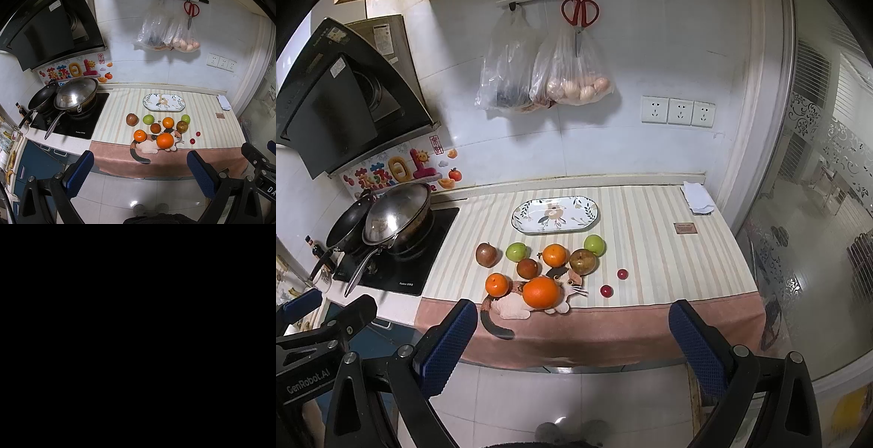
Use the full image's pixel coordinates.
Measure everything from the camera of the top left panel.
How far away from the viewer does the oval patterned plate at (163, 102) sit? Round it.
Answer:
74 centimetres, roughly.
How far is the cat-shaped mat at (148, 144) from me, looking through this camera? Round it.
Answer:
Approximately 55 centimetres.
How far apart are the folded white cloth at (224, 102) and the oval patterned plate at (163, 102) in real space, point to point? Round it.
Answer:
It comes to 51 centimetres.
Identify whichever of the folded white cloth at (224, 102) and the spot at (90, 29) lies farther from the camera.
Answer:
Farther: the folded white cloth at (224, 102)
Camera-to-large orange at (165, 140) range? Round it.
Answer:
Close to 49 centimetres.
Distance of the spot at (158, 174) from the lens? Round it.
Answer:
It's roughly 54 centimetres from the lens.
